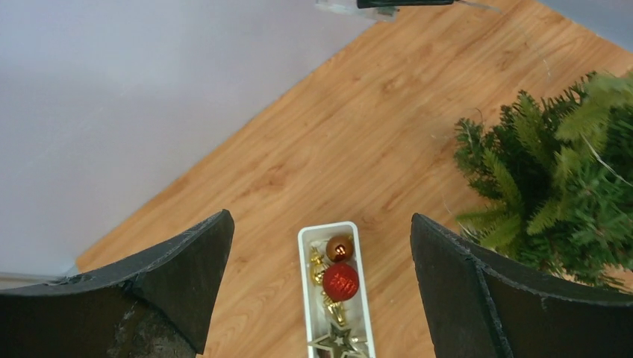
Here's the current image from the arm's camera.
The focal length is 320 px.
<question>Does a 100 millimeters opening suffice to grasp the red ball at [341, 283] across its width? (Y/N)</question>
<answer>Y</answer>
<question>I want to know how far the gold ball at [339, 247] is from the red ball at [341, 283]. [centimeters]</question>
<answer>6.7</answer>
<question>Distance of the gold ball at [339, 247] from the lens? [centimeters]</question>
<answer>53.5</answer>
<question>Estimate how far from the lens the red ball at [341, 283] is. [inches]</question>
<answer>19.0</answer>
